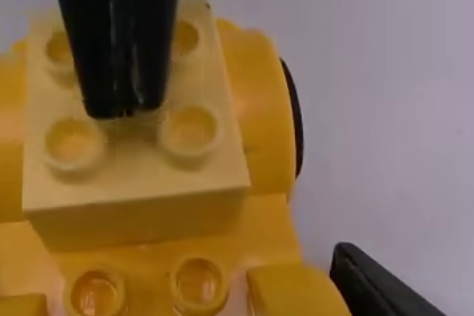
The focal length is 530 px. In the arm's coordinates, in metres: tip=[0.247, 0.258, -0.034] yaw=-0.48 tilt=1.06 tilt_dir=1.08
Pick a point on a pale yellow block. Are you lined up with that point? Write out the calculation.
Pale yellow block: at (132, 168)
Going straight down, the gripper lands at: (164, 276)
Offset right in the picture: about -0.004 m
Offset up in the picture: about 0.008 m
Picture right, in the arm's axes = (cos(yaw), sin(yaw)) = (cos(-0.48), sin(-0.48)) = (0.887, -0.462)
Picture up, in the arm's axes = (-sin(yaw), cos(yaw)) = (0.462, 0.887)
Move = offset right * picture right + offset up * picture up = -0.004 * (0.887, -0.462) + 0.008 * (0.462, 0.887) = (0.000, 0.009) m
New position = tip + move = (0.247, 0.258) + (0.000, 0.009) = (0.247, 0.267) m
Distance to move = sqrt(0.000^2 + 0.009^2) = 0.009 m
Lined up (within 0.02 m)? 0.009 < 0.02, so yes
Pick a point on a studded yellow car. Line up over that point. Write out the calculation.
Studded yellow car: at (34, 252)
Going straight down, the gripper lands at: (164, 276)
Offset right in the picture: about -0.022 m
Offset up in the picture: about 0.001 m
Picture right, in the arm's axes = (cos(yaw), sin(yaw)) = (cos(-0.48), sin(-0.48)) = (0.887, -0.462)
Picture up, in the arm's axes = (-sin(yaw), cos(yaw)) = (0.462, 0.887)
Move = offset right * picture right + offset up * picture up = -0.022 * (0.887, -0.462) + 0.001 * (0.462, 0.887) = (-0.019, 0.011) m
New position = tip + move = (0.247, 0.258) + (-0.019, 0.011) = (0.228, 0.269) m
Distance to move = sqrt((-0.019)^2 + 0.011^2) = 0.022 m
Already lined up (within 0.02 m)? 0.022 >= 0.02, so no
